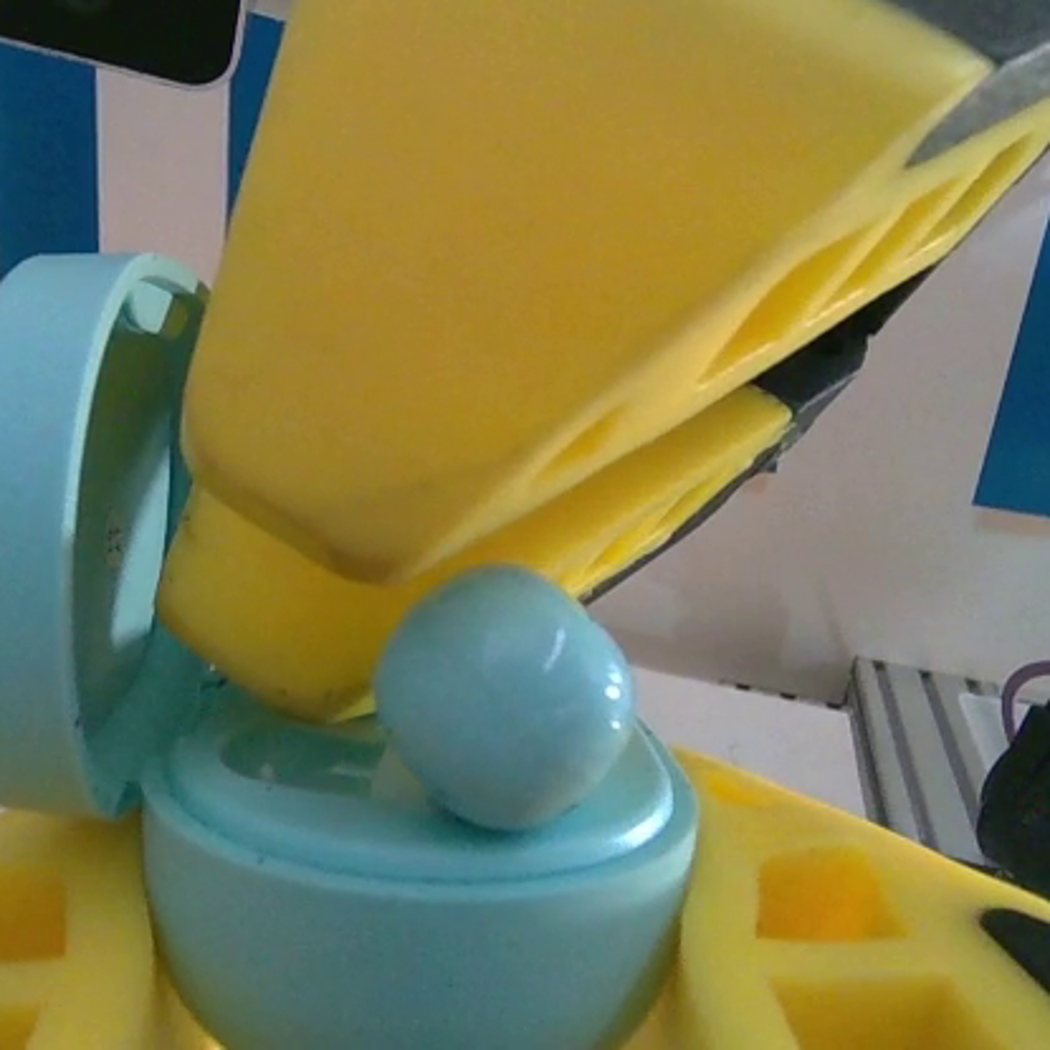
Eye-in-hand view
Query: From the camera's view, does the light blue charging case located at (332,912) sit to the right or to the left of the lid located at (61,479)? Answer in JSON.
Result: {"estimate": "right"}
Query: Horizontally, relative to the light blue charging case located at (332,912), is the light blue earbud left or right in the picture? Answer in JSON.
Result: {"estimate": "right"}
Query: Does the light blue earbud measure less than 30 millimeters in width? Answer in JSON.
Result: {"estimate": true}
